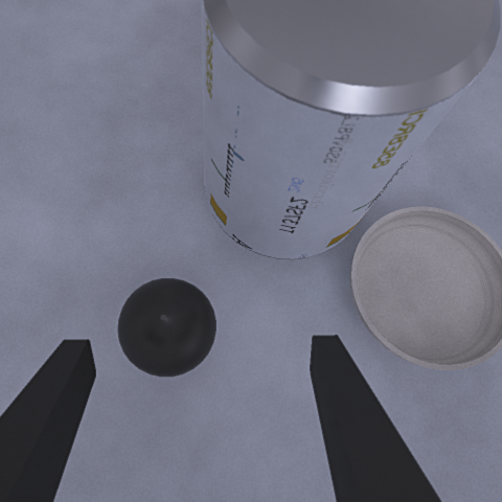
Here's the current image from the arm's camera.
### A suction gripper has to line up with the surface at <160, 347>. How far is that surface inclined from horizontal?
roughly 34 deg

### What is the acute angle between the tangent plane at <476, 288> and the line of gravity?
roughly 89 deg

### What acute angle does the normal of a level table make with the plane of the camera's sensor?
roughly 70 deg

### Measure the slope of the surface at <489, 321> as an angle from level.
roughly 59 deg

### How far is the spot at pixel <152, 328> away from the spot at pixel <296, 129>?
roughly 8.1 cm

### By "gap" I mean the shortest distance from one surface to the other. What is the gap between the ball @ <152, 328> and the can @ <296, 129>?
roughly 2.9 cm

